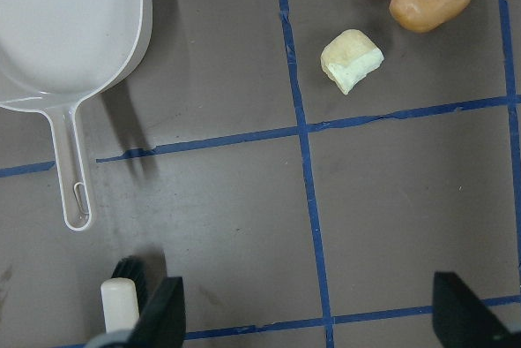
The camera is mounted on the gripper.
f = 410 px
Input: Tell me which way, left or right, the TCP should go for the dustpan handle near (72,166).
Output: left
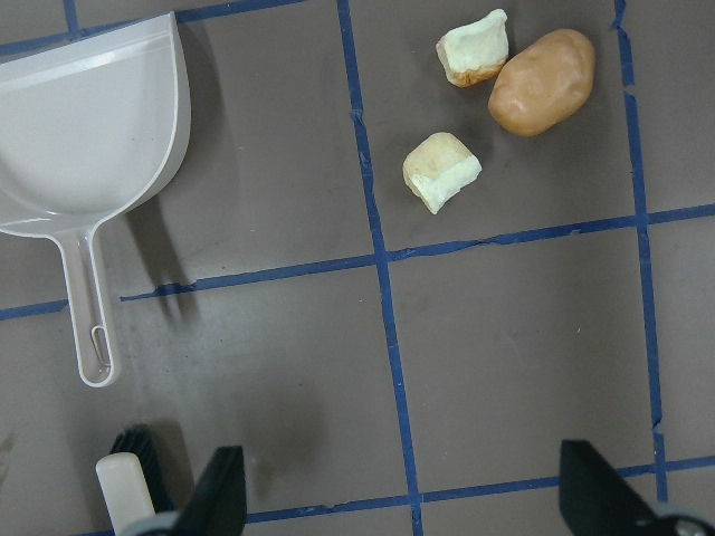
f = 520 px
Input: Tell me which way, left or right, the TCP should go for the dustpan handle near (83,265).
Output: left
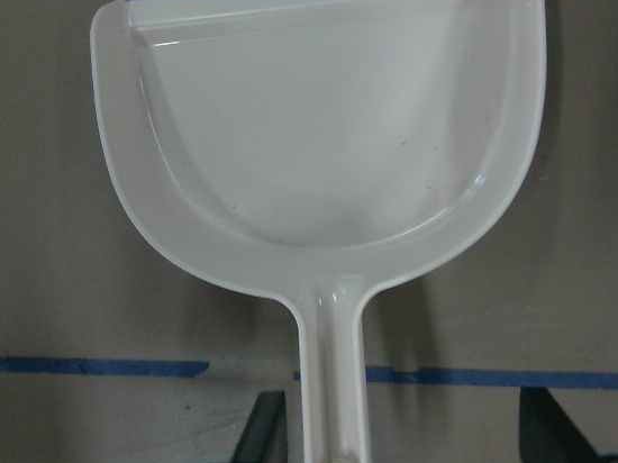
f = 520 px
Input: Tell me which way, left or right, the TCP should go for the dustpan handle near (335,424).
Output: left
